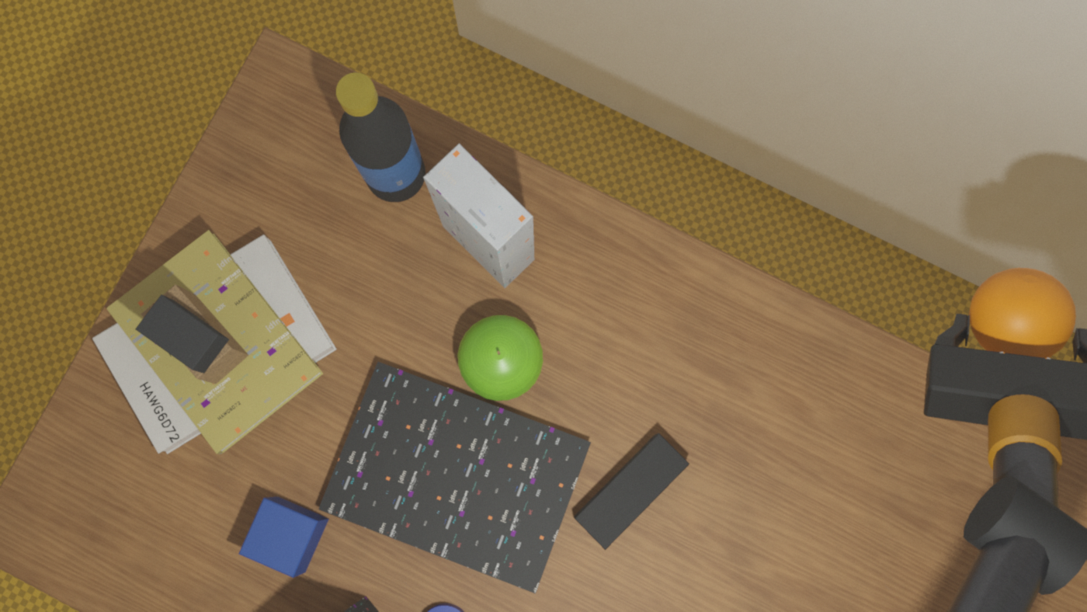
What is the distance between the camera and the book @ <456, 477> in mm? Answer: around 998 millimetres
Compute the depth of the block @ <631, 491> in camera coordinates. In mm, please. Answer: around 978 millimetres
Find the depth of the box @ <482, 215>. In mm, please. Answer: around 870 millimetres
